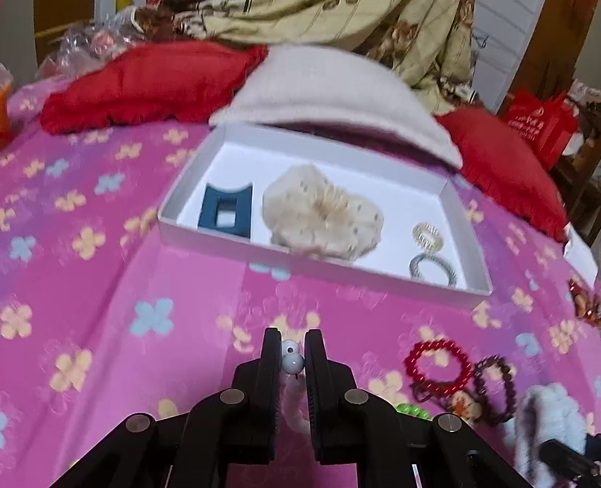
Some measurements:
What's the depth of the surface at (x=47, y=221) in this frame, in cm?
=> Somewhere near 25.5 cm.
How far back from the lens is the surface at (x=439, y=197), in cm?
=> The depth is 42.9 cm.
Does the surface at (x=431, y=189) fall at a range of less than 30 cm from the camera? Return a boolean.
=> False
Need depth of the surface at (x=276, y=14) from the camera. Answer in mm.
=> Roughly 743 mm.
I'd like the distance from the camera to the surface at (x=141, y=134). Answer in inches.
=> 15.8 in from the camera.
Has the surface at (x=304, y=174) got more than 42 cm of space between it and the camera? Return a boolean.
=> False
